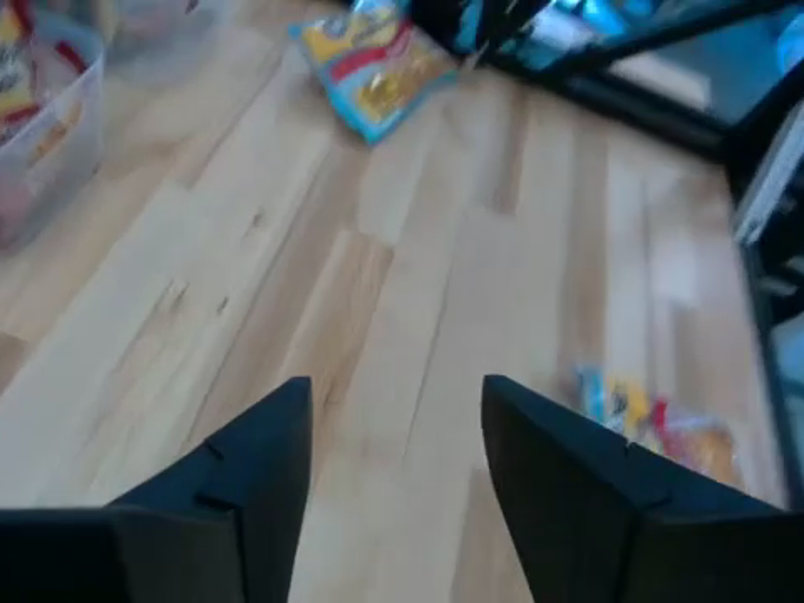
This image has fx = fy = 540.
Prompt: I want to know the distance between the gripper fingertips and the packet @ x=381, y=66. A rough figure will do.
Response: 43 centimeters

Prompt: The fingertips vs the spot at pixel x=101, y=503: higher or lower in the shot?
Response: higher

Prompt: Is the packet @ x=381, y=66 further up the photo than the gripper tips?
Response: yes

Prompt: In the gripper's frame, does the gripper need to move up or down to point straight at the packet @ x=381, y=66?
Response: up

